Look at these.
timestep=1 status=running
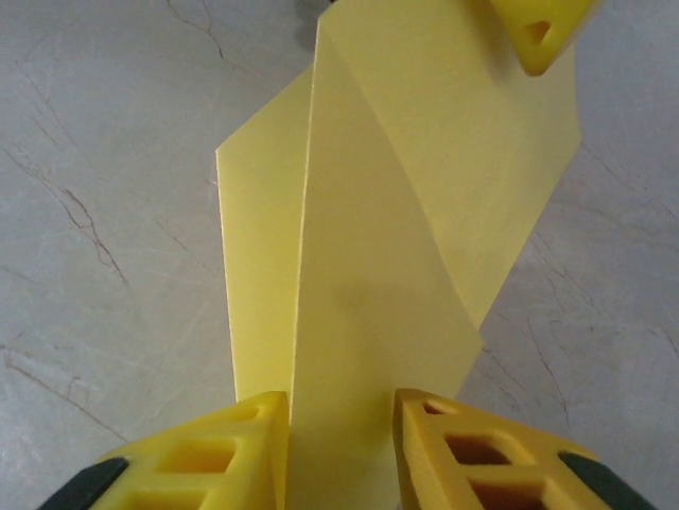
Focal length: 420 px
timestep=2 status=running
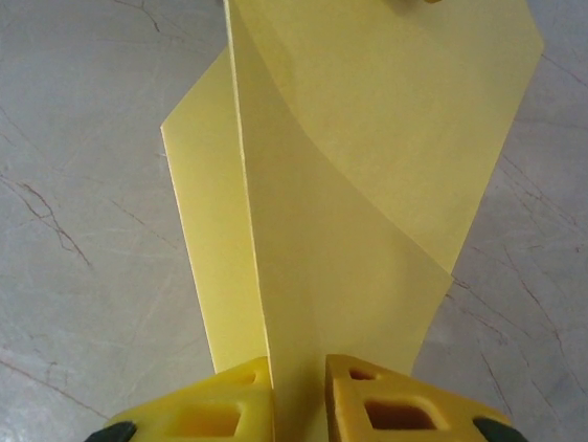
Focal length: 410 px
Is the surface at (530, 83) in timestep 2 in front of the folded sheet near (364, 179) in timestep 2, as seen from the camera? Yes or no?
No.
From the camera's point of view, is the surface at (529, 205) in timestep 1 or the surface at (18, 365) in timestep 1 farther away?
The surface at (529, 205) in timestep 1.
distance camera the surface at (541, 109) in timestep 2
14.3 centimetres.
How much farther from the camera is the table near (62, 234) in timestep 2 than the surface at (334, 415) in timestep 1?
2.6 centimetres.
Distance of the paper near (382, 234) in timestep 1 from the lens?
9.2 centimetres.
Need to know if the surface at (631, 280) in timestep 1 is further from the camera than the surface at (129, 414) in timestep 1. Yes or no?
Yes.
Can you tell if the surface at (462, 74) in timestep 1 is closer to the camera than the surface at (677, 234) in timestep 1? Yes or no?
Yes.
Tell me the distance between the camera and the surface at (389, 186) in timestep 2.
12.5 centimetres.
